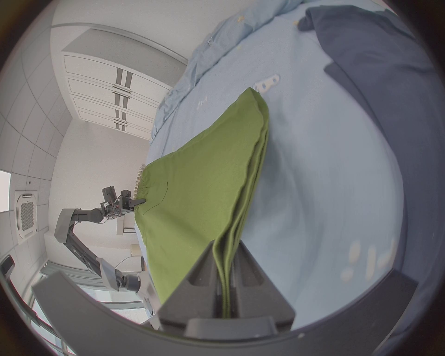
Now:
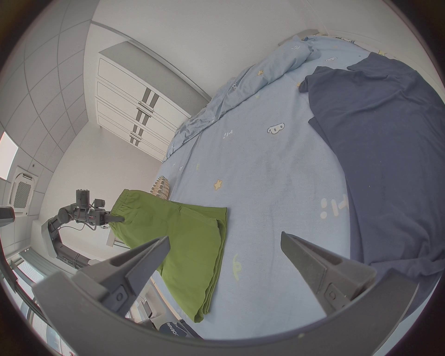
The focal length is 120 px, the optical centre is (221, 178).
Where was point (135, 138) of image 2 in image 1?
[120, 124]
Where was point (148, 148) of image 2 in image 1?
[136, 130]
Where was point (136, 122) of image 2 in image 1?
[117, 107]
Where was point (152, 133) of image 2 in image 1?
[136, 114]
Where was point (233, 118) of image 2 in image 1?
[209, 80]
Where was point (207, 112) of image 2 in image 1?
[182, 79]
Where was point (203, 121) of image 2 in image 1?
[179, 91]
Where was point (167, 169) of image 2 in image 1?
[152, 153]
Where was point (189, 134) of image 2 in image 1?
[168, 109]
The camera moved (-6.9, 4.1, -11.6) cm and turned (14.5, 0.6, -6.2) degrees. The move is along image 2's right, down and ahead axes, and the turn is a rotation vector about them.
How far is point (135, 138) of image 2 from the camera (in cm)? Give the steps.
In image 1: (120, 124)
Lens distortion: too large to triangulate
Estimated depth ≈ 193.1 cm
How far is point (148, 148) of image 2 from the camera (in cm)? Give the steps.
In image 1: (136, 130)
Lens distortion: too large to triangulate
Estimated depth ≈ 216.4 cm
